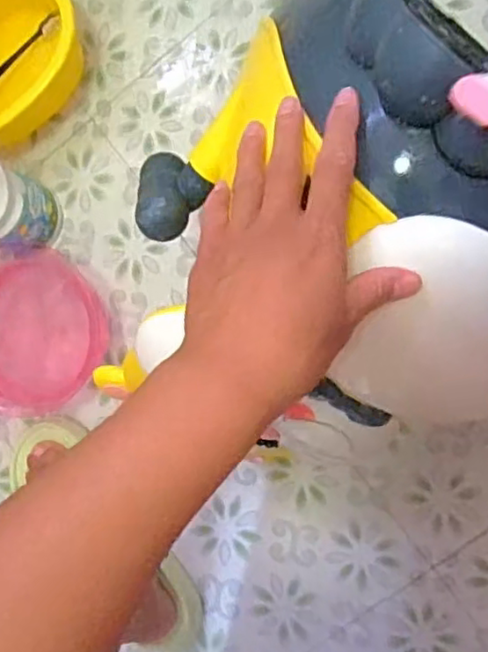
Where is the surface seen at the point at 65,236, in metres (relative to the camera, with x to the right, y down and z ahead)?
(-0.200, -0.101, 0.720)

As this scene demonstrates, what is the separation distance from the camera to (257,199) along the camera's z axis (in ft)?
1.05

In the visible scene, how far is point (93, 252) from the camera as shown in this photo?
2.337ft

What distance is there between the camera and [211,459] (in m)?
0.25

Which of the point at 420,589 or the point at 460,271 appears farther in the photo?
the point at 420,589

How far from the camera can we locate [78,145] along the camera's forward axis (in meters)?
0.72

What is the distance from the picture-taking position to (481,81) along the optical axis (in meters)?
0.28

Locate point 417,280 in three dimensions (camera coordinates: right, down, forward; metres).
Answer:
(0.086, -0.023, 0.328)

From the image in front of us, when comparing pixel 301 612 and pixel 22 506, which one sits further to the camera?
pixel 301 612

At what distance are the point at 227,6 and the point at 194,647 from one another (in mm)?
695

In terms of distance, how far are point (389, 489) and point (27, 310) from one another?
1.385 feet

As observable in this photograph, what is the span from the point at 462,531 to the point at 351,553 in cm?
11.2

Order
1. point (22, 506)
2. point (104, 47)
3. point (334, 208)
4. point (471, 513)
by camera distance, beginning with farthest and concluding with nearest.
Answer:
point (104, 47), point (471, 513), point (334, 208), point (22, 506)

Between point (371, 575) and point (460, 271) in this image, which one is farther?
point (371, 575)

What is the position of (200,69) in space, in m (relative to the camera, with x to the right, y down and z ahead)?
(-0.047, -0.280, 0.708)

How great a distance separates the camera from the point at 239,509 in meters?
0.69

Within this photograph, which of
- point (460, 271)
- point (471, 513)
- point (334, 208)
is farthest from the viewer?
point (471, 513)

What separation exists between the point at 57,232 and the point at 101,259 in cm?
6.1

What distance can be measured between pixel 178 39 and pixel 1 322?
1.197 ft

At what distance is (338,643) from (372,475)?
0.18m

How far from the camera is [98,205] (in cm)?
72.1

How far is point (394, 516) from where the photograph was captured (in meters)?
0.67

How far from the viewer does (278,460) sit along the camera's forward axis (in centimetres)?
68.0
